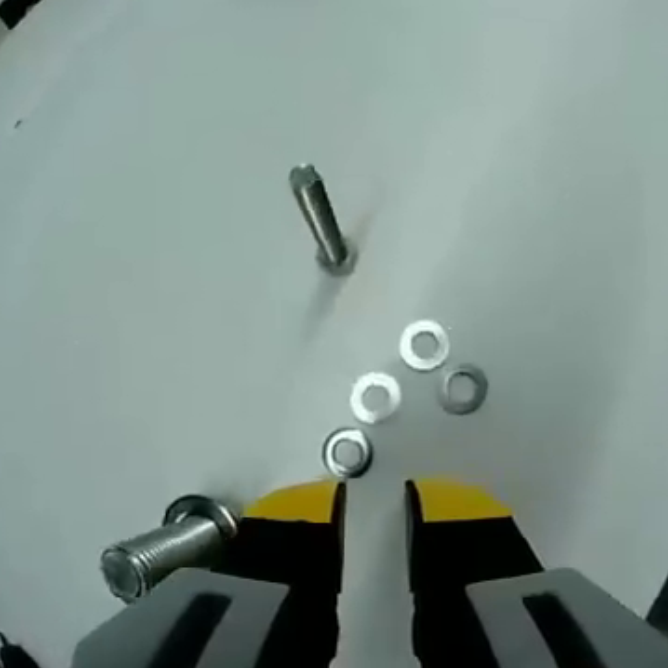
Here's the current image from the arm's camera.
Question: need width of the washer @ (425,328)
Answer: I'd say 1.9 centimeters.

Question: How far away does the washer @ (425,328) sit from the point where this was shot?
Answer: About 15.6 centimeters.

